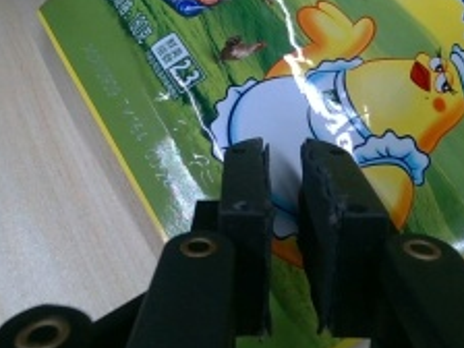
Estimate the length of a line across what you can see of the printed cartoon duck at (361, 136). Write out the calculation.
Actual span ≈ 4.8 cm
Edges: (268, 75), (424, 178)
Span in pixels = √((424 - 268)² + (178 - 75)²) = 187 px
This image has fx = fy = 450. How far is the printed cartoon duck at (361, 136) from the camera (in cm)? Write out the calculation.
Distance from the camera = focal length · actual span / span in pixels = 450 · 4.8 / 187 = 11.6 cm
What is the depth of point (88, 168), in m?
0.138
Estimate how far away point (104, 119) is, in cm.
12.7
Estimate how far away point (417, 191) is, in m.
0.112
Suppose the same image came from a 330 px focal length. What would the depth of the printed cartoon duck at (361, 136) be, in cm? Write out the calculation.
Distance from the camera = focal length · actual span / span in pixels = 330 · 4.8 / 187 = 8.5 cm
